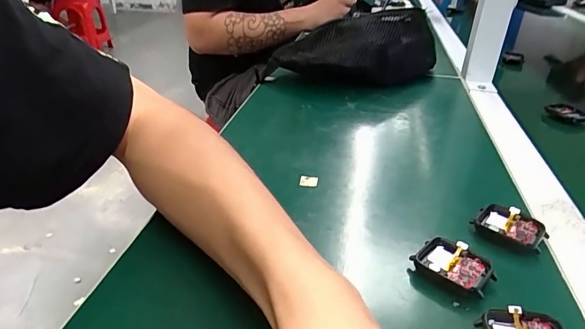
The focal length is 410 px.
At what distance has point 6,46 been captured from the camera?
248 millimetres

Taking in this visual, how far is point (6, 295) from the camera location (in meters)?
1.209

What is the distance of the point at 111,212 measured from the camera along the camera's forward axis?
152.0 cm

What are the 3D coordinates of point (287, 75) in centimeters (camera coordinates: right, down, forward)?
(-0.7, -13.3, 60.9)

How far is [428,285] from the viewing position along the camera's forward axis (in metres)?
0.267

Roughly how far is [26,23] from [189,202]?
154mm

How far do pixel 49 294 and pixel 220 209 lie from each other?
4.004 ft

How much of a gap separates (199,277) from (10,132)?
0.495 ft

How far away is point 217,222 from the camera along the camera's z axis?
247 mm

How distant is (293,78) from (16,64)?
15.92 inches

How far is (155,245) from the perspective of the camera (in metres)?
0.292

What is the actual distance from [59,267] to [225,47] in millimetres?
904

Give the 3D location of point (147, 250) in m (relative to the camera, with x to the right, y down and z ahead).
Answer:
(-0.102, 0.060, 0.288)

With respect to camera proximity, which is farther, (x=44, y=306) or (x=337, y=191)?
(x=44, y=306)

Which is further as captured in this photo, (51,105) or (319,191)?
(319,191)

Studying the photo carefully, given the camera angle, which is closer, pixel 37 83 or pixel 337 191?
pixel 37 83

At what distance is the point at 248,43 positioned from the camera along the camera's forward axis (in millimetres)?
924

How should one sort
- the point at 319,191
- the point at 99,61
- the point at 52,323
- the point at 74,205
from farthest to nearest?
the point at 74,205 → the point at 52,323 → the point at 319,191 → the point at 99,61

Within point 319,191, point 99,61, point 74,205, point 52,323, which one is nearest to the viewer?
point 99,61

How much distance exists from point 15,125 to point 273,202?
171 mm

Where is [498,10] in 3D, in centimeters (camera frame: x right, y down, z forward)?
(28.1, -21.0, 55.9)

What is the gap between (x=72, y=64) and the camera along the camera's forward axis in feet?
0.939

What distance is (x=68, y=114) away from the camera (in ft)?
0.908
